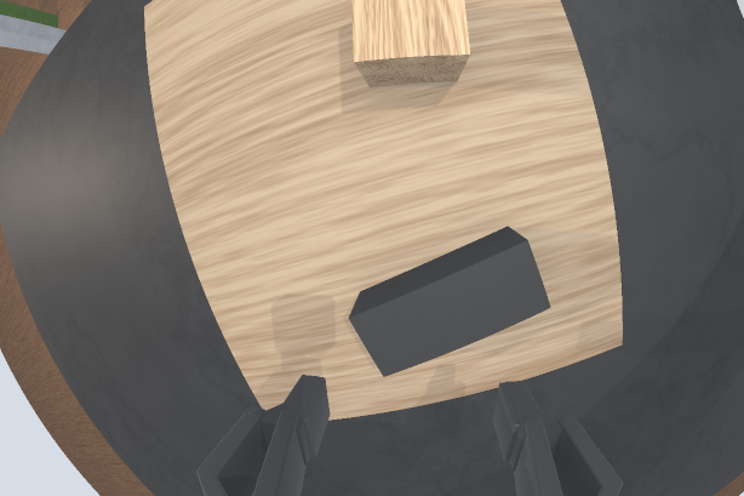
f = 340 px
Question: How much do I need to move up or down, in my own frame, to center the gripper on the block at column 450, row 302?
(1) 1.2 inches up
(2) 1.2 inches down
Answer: (1)

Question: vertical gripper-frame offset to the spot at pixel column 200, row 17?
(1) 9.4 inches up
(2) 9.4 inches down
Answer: (1)

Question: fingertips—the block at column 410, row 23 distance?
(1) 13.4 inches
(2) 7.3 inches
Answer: (2)

